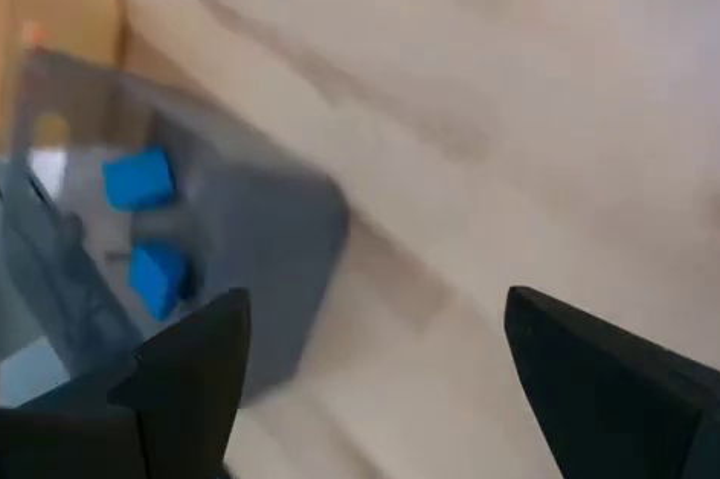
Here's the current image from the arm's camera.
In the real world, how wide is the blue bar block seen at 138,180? around 4.1 cm
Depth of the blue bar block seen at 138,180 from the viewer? around 30.0 cm
